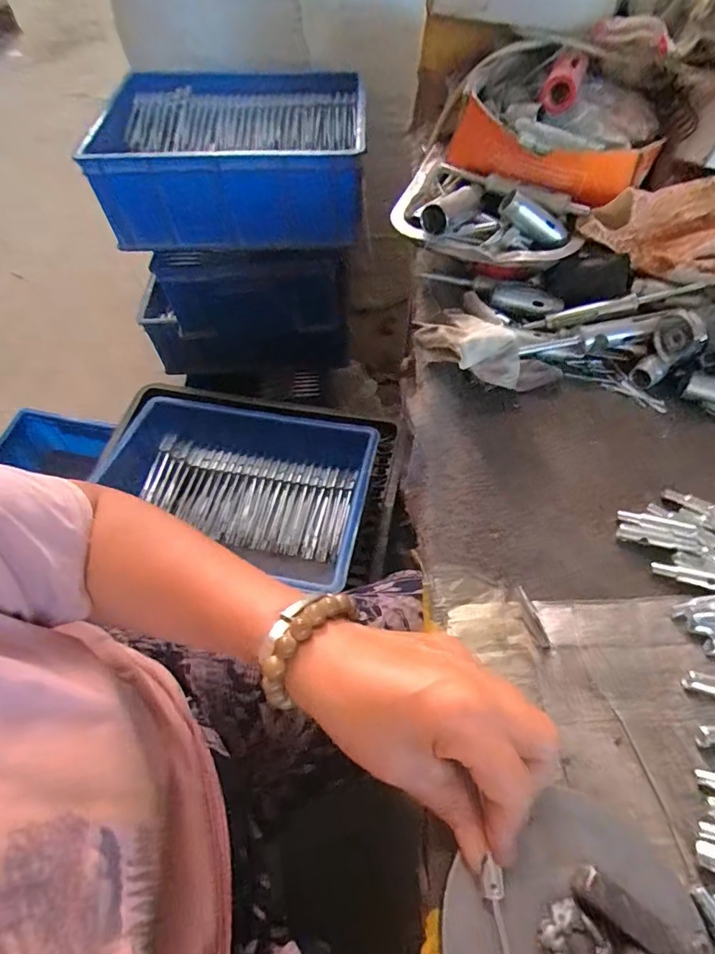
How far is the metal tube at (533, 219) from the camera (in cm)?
47.0
